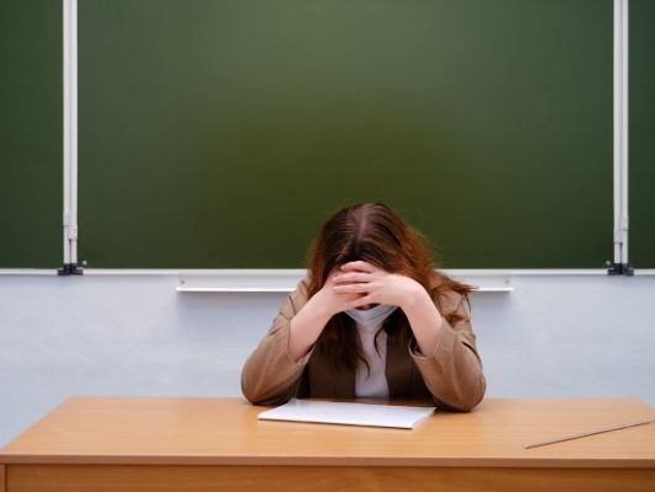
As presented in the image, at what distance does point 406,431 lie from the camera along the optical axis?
1.42 metres

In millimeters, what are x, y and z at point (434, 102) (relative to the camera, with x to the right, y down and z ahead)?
(412, -552, 2805)

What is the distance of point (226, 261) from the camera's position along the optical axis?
9.19 ft

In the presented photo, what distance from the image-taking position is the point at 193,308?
9.26 feet

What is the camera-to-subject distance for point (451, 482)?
4.13 ft

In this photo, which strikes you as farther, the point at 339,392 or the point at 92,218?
the point at 92,218

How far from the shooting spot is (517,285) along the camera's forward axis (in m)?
2.82

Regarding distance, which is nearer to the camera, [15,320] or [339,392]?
[339,392]

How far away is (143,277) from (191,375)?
43 centimetres

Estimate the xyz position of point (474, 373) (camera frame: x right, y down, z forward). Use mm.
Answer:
(322, 278, 1589)

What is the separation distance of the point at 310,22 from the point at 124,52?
2.37ft

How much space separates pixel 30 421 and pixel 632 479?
233 centimetres

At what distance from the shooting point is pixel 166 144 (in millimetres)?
2791

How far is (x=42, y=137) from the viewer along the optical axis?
280cm

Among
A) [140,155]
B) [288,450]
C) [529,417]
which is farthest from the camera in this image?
[140,155]

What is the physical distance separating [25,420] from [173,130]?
4.18 ft

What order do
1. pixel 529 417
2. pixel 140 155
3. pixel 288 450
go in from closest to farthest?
pixel 288 450, pixel 529 417, pixel 140 155

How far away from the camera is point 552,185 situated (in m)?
2.80

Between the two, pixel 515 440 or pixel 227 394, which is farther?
pixel 227 394

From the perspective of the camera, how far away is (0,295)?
283 centimetres

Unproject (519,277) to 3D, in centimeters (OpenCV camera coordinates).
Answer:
(74, 12, 282)

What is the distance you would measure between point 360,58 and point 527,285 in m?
1.09

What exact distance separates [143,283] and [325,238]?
133 centimetres
